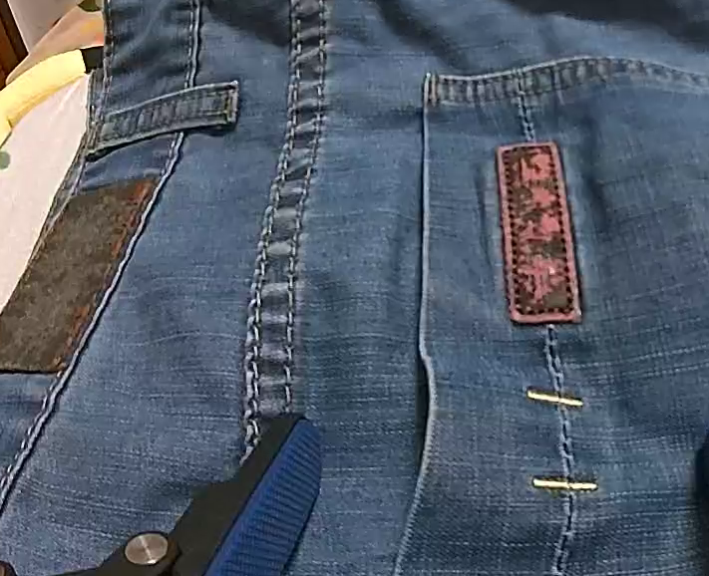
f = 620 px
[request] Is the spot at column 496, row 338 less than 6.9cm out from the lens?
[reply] no
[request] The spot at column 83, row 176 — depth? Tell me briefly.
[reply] Measured from the camera, the spot at column 83, row 176 is 19.1cm away.
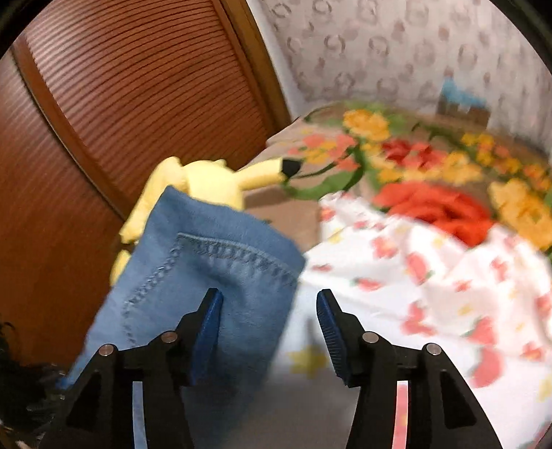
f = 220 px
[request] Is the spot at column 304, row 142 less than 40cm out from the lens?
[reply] no
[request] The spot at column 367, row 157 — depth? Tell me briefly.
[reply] Measured from the camera, the spot at column 367, row 157 is 70.4cm away.
